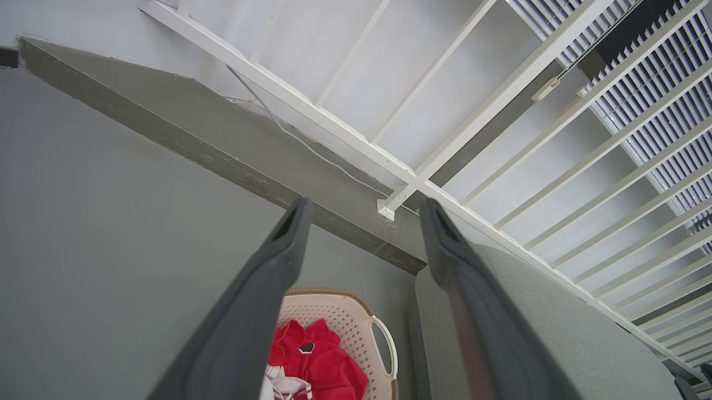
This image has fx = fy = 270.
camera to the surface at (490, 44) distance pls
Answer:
Roughly 87.9 cm from the viewpoint.
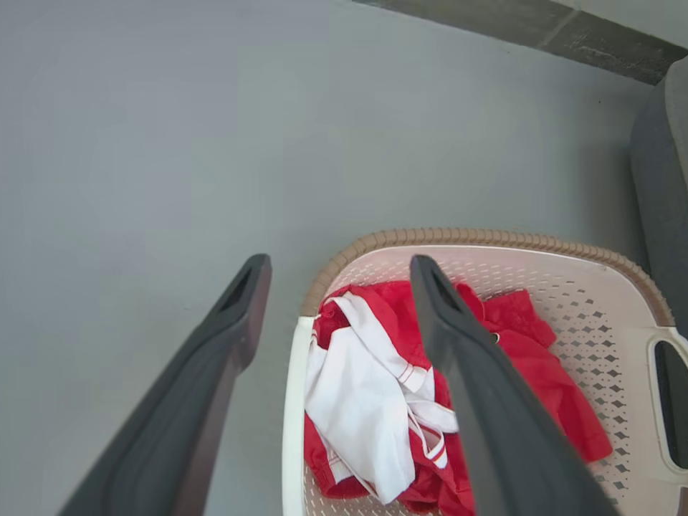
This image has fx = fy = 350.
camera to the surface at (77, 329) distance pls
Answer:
Roughly 28.9 cm from the viewpoint.
